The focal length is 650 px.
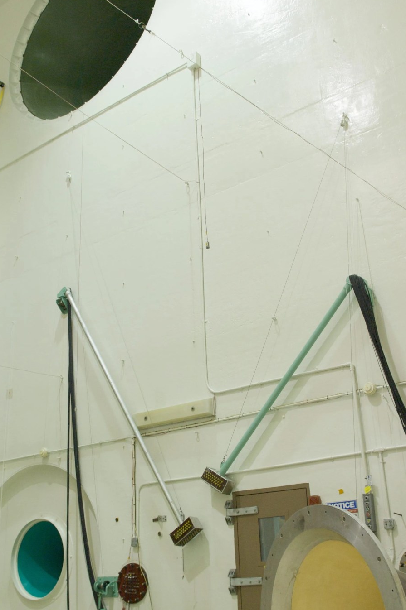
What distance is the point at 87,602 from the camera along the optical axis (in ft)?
21.4

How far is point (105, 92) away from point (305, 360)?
15.9 ft

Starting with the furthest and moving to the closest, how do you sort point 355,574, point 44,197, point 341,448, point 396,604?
point 44,197 > point 341,448 > point 355,574 > point 396,604

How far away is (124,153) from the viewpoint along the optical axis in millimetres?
8119

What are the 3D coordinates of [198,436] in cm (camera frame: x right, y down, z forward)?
(-4, 128, 630)

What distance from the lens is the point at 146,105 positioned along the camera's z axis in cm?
813

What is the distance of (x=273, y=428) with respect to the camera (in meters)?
5.86

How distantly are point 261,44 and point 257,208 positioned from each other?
77.9 inches

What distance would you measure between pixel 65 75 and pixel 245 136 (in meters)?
5.17

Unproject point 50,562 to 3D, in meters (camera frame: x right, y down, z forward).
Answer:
(-1.91, 3.23, 7.99)

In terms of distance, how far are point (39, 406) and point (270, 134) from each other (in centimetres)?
411

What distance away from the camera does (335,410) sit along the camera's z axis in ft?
18.2

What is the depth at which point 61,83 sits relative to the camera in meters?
10.9

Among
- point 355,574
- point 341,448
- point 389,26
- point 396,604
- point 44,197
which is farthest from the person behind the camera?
point 44,197

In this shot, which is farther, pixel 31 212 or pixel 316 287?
pixel 31 212

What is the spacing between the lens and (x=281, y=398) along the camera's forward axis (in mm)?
5896

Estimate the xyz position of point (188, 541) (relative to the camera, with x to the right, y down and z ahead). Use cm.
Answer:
(-13, 220, 599)

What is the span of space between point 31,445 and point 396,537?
4450 millimetres

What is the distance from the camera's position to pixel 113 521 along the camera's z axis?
6611 millimetres

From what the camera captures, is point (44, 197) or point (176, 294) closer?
point (176, 294)

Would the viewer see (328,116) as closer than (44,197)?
Yes

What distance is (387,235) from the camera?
5.79m

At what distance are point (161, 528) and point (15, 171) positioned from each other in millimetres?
5738
